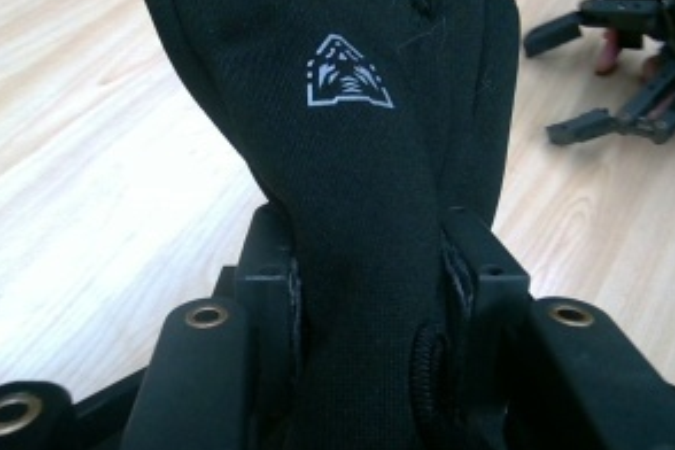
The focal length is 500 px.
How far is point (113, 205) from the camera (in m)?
0.291
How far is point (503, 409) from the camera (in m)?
0.084
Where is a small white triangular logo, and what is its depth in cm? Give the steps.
Position in the image: (345, 81)
Edges: (306, 71), (375, 71)
Size in pixels = 375 - 306 = 69 px
Real size ≈ 1.4 cm
Depth = focal length × real size / size in pixels = 500 × 1.4 / 69 = 10.1 cm
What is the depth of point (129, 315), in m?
0.271
